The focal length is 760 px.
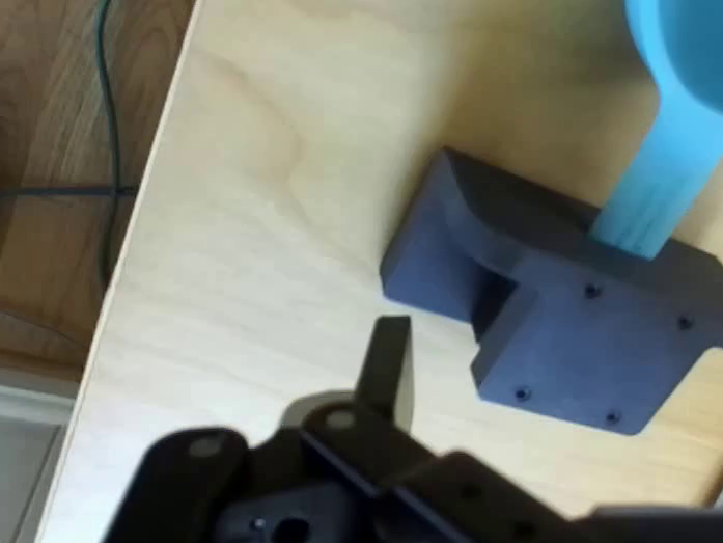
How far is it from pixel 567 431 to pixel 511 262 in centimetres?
10.6

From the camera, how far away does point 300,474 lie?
0.115 metres

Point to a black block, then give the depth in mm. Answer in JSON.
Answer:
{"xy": [592, 355], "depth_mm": 187}

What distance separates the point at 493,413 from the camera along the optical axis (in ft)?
0.809

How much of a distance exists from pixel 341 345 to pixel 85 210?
0.857 m

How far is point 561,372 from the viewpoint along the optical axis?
0.189 metres

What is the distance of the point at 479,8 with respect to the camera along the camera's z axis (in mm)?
189

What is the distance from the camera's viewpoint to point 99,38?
91.3cm

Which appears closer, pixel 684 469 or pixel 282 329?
pixel 282 329

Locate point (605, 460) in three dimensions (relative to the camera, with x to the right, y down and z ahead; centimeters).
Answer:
(8.7, 6.8, 26.4)

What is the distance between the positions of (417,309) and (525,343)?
0.158 ft

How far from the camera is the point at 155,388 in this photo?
8.82 inches

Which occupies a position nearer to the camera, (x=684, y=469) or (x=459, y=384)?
(x=459, y=384)

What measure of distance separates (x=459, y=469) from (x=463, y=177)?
108 millimetres

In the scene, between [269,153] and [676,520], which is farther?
[269,153]

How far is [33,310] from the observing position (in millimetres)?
1064

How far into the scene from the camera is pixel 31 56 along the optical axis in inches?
36.17

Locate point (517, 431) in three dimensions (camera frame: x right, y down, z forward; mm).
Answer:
(52, 53, 251)
